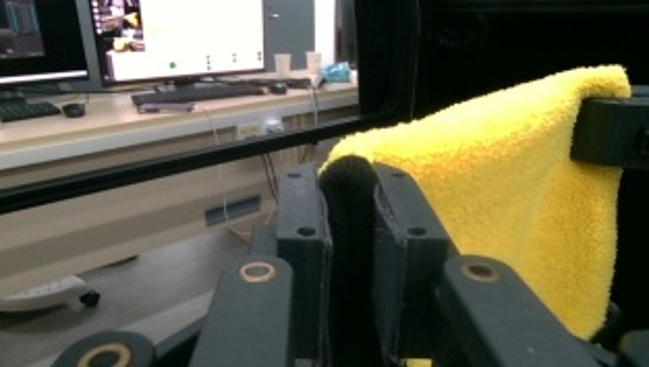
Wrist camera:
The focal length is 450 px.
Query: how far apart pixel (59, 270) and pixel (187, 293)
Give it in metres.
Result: Estimated: 0.54 metres.
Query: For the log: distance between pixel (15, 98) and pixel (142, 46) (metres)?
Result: Somewhere around 0.44 metres.
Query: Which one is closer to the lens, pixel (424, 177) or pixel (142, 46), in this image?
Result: The nearer one is pixel (424, 177).
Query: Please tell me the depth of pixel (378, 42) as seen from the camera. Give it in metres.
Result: Its depth is about 1.36 metres.
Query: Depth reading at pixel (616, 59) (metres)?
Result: It's about 1.09 metres away.
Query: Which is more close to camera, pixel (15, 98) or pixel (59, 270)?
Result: Pixel (59, 270) is the nearer one.
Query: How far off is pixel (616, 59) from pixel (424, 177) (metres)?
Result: Roughly 1.21 metres.
